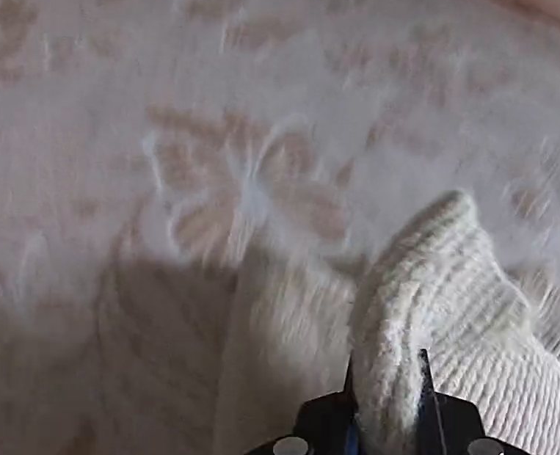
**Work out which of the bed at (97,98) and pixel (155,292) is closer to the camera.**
Should be pixel (155,292).

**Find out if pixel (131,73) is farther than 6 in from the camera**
yes

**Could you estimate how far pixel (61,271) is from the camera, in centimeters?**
Looks like 20.0 cm.

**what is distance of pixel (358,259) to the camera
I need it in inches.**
I'd say 10.1 in.

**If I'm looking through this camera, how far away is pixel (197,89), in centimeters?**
About 30.5 cm.

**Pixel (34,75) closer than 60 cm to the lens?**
yes

